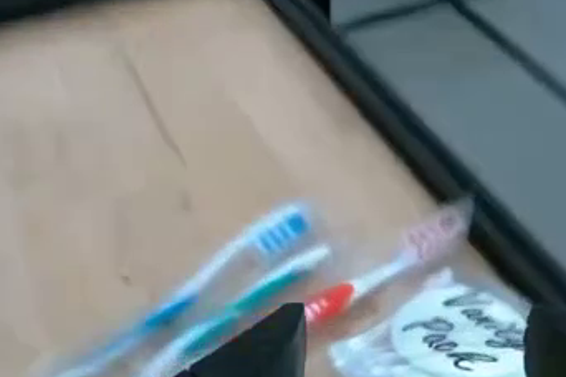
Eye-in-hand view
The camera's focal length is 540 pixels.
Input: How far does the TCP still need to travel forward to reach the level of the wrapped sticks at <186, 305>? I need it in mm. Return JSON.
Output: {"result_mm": 121}
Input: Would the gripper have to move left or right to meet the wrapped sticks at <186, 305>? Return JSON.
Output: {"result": "left"}
